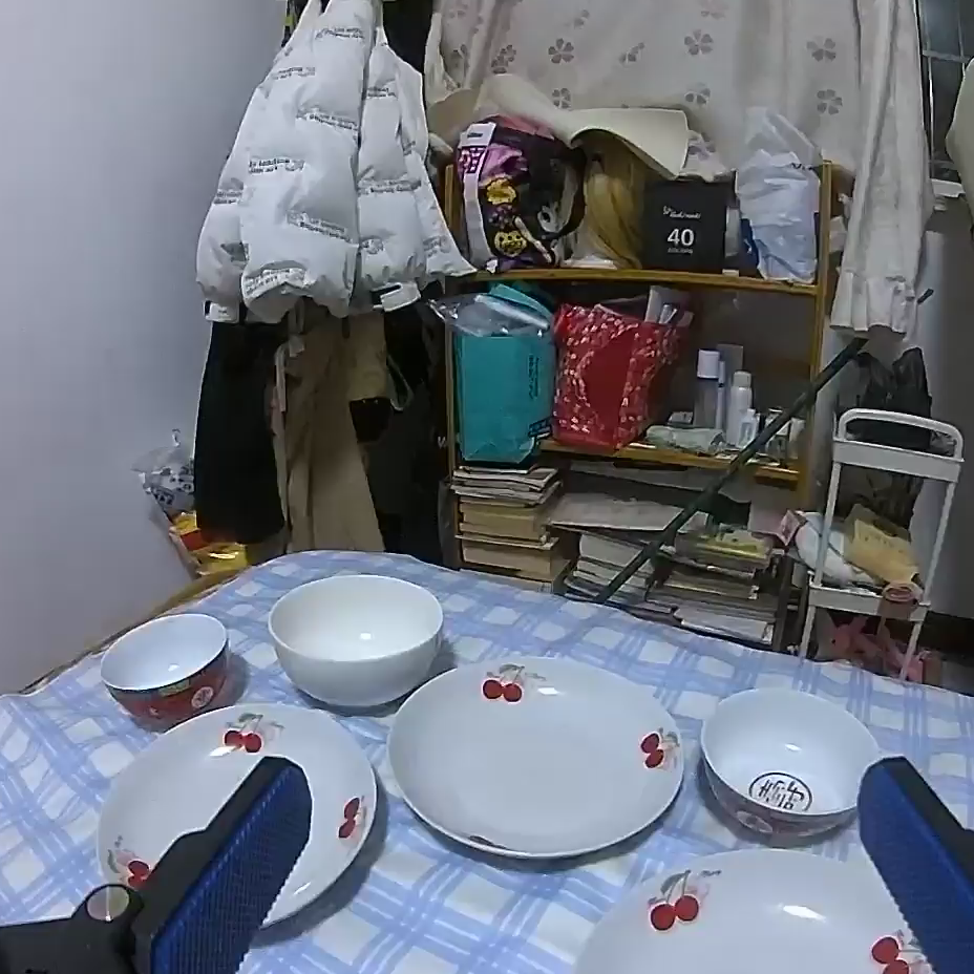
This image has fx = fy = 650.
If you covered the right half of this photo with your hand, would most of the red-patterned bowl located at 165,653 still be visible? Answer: Yes.
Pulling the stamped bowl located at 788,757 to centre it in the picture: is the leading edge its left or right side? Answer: Left.
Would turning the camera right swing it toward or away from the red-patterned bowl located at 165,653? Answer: Away from.
